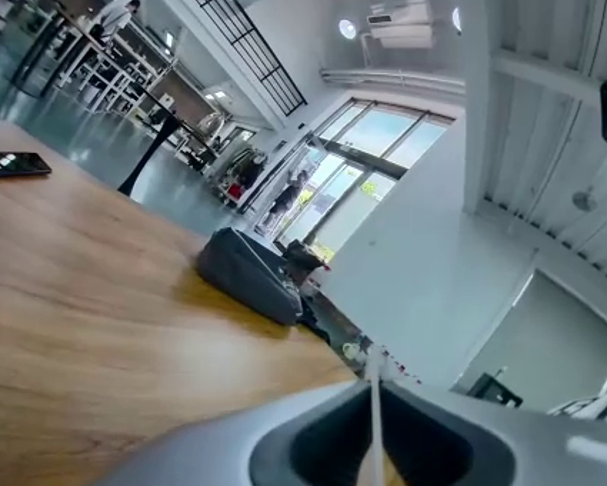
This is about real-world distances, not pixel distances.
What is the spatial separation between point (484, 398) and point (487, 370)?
0.731 meters

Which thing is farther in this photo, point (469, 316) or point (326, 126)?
point (326, 126)

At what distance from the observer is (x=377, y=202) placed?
3677mm

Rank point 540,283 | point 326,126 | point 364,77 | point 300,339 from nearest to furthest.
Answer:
point 300,339, point 540,283, point 364,77, point 326,126

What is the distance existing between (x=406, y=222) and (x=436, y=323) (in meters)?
1.513

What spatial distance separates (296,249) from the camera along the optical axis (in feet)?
11.384

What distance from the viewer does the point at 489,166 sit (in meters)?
1.733

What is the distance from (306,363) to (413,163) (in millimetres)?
3681

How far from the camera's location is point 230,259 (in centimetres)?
55.2

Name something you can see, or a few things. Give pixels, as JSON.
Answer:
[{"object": "card", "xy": [374, 430]}]

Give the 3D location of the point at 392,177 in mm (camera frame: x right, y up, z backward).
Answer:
(1550, 1234, -3674)

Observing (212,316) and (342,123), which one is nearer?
(212,316)

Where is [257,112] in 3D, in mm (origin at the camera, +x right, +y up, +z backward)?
(-1315, 3384, -5498)

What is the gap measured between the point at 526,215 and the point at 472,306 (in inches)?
54.96

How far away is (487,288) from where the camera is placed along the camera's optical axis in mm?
1882

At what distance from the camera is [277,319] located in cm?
58.0

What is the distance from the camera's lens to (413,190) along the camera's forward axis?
119.13 inches

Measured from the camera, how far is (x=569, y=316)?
1195 millimetres
